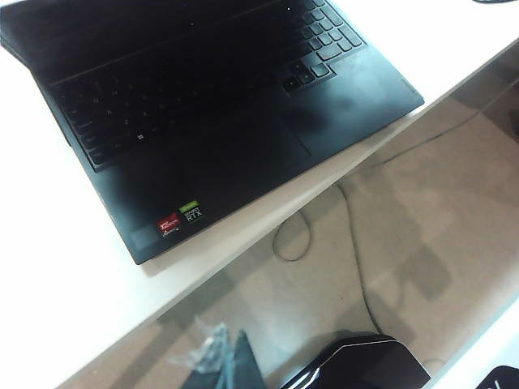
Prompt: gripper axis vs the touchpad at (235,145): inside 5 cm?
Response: No

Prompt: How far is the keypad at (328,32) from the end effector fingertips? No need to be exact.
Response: 44 cm

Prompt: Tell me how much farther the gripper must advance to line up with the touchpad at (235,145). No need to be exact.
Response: 29 cm

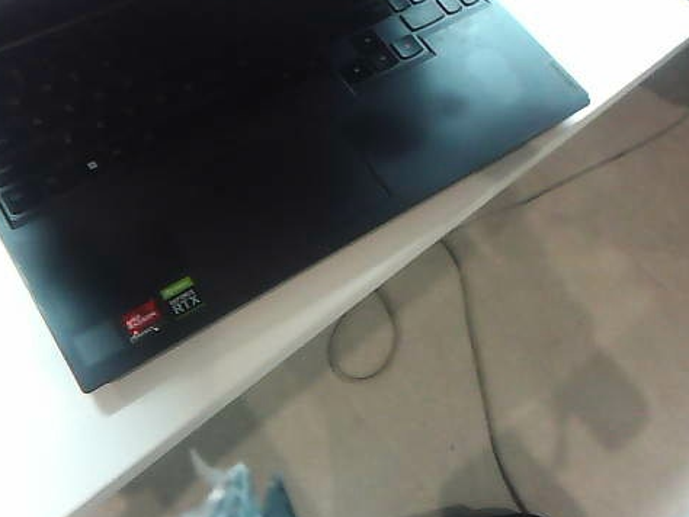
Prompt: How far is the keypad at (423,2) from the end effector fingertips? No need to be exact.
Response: 42 cm

